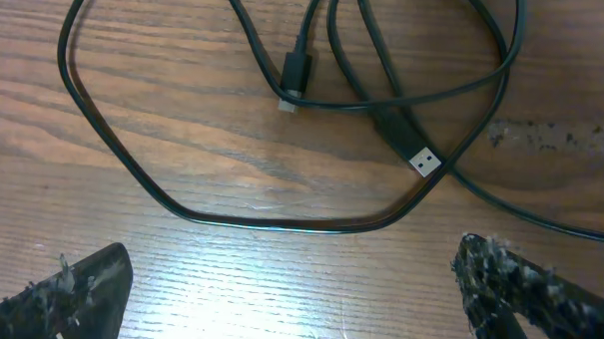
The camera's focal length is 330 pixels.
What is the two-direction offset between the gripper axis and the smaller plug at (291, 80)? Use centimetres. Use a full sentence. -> The sideways and vertical offset from the gripper's axis to the smaller plug at (291, 80) is 0.3 centimetres to the right and 3.4 centimetres up.
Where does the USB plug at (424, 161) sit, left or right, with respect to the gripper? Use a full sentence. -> The USB plug at (424, 161) is positioned to the gripper's right.
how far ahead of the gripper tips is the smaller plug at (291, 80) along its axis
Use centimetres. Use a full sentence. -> The approach-axis offset between the TCP and the smaller plug at (291, 80) is 11.7 centimetres.
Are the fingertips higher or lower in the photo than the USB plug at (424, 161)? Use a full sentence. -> The fingertips are lower in the photo.
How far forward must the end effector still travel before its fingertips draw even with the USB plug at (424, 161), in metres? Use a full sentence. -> The forward offset of the USB plug at (424, 161) from the gripper's fingertips along the approach axis is 0.091 metres.
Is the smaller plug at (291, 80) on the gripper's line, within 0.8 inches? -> no
